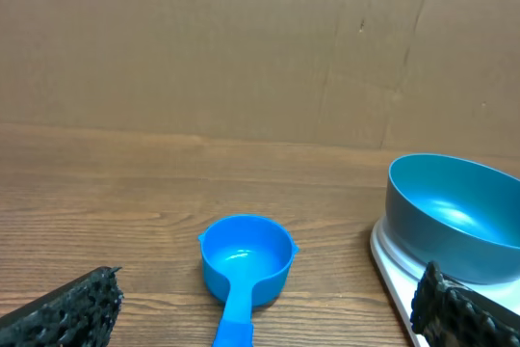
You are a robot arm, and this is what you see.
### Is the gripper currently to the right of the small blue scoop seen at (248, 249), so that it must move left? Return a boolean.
true

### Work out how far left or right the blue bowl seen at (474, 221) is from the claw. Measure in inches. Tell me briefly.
My estimate is 9.5 inches to the right.

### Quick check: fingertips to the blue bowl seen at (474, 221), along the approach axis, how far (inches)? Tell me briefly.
Still 9.4 inches.

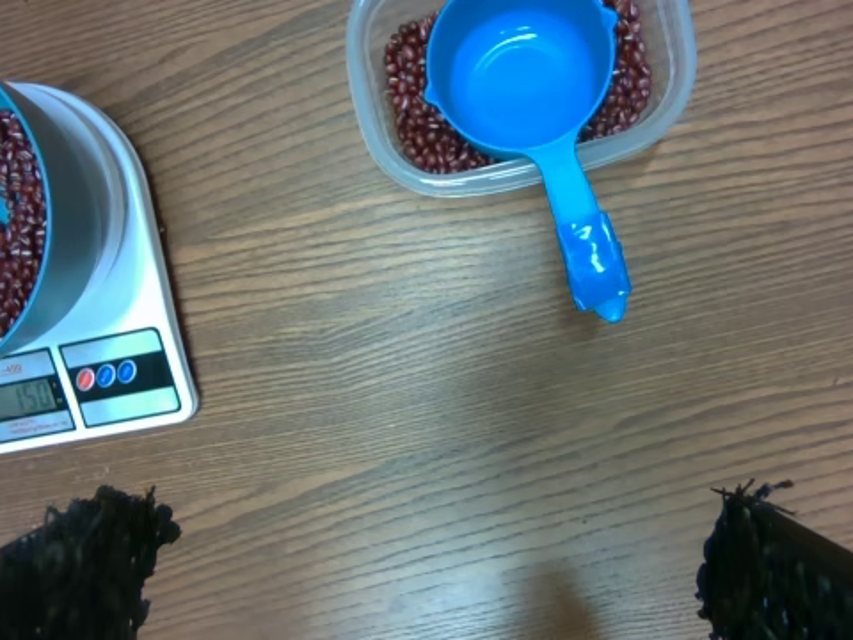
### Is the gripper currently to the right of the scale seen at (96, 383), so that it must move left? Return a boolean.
true

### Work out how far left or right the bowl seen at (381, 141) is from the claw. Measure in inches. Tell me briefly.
My estimate is 1.1 inches to the left.

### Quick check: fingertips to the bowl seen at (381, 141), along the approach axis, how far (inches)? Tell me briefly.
Still 8.5 inches.

